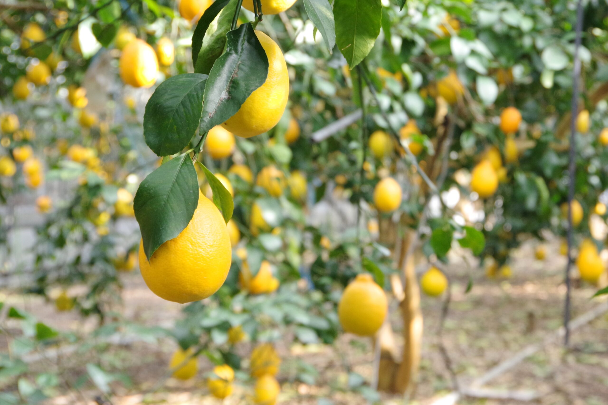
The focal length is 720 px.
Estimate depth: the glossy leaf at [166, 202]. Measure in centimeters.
approximately 51.8 cm

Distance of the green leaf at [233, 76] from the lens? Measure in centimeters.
approximately 53.2 cm

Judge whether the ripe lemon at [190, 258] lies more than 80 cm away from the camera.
no

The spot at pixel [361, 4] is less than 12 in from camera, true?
no

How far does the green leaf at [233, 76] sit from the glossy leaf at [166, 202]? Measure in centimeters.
approximately 10.6 cm

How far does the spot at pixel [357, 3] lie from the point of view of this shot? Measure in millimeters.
approximately 559 mm

